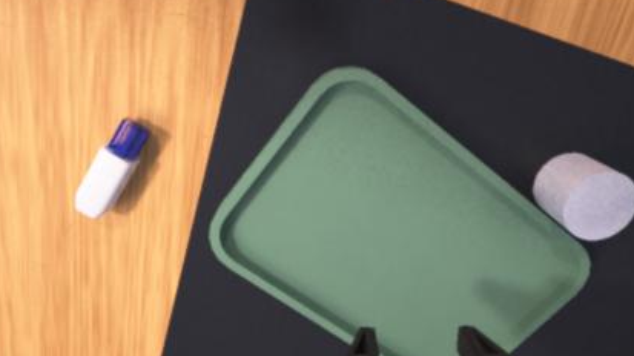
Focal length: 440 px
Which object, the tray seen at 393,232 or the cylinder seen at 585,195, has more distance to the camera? Probably the tray.
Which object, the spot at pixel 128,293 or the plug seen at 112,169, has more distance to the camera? Probably the spot at pixel 128,293.
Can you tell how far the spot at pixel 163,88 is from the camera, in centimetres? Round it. I'd say 19 centimetres.
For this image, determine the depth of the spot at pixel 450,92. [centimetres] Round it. Its depth is about 20 centimetres.
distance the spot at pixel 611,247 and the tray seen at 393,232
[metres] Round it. Close to 0.11 metres.
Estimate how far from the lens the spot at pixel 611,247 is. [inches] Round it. About 9 inches.
